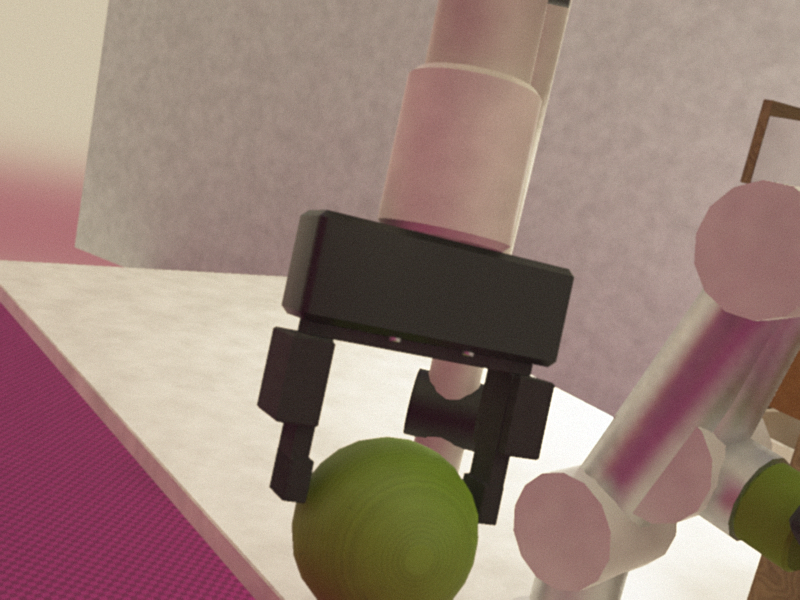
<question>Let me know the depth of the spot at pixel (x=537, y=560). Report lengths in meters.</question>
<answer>0.783 m</answer>
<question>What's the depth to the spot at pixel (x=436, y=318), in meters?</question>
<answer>0.387 m</answer>
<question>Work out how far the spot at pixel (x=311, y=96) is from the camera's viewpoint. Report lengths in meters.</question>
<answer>4.457 m</answer>
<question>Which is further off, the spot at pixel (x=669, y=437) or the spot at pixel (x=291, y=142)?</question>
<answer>The spot at pixel (x=291, y=142)</answer>
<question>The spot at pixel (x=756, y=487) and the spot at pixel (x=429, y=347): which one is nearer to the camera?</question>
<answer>The spot at pixel (x=429, y=347)</answer>
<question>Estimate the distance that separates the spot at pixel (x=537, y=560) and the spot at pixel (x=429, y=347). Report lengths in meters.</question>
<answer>0.444 m</answer>
